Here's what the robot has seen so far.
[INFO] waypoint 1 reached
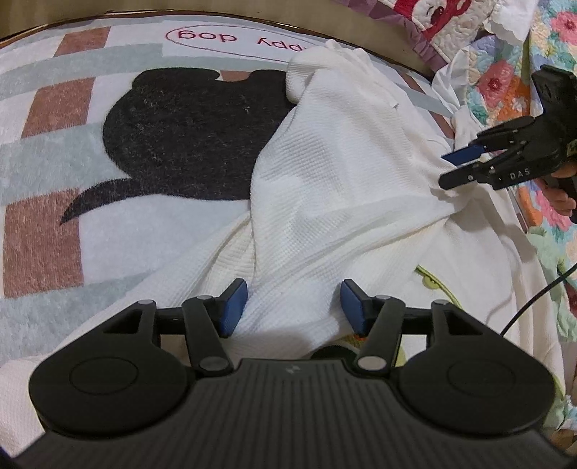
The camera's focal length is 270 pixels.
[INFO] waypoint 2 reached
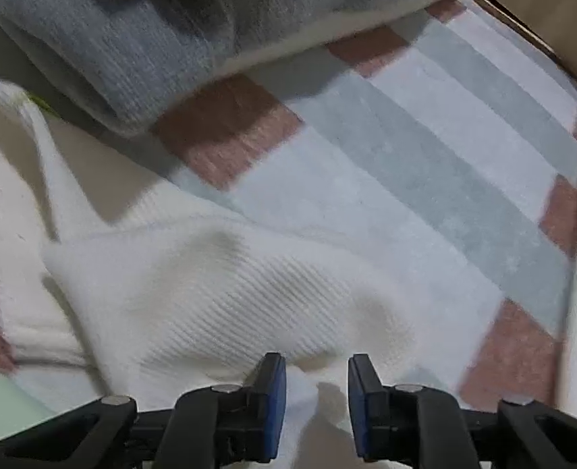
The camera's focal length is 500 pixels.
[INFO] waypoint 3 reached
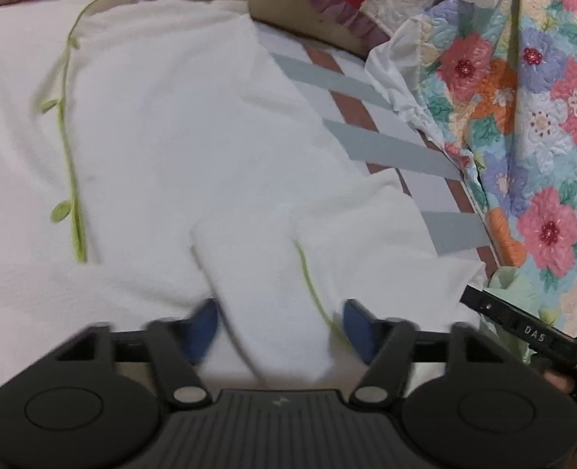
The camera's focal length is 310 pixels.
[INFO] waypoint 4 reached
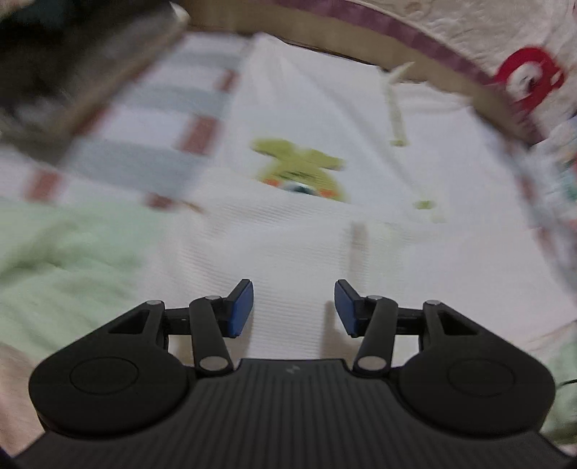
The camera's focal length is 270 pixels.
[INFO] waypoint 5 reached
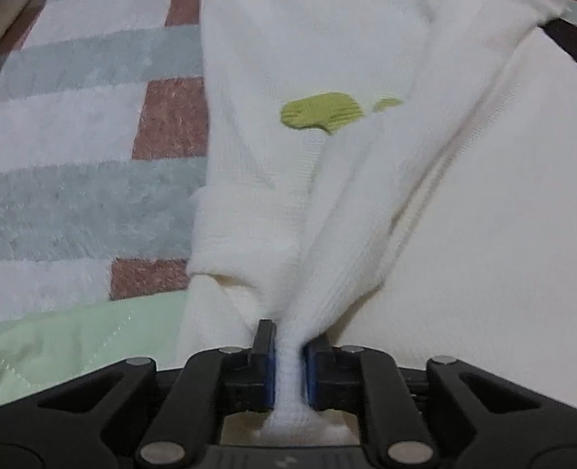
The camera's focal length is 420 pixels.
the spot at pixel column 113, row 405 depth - 7.6 cm.
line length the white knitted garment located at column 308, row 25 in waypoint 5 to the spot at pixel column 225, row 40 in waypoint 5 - 6.3 cm.
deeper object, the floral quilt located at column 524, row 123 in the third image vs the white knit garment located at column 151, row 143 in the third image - The floral quilt.
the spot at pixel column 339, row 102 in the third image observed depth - 41.4 cm.
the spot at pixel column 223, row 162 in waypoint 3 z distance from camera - 24.8 cm.
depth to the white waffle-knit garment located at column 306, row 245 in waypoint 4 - 21.6 cm.
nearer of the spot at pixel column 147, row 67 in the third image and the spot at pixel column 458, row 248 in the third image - The spot at pixel column 147, row 67 in the third image.
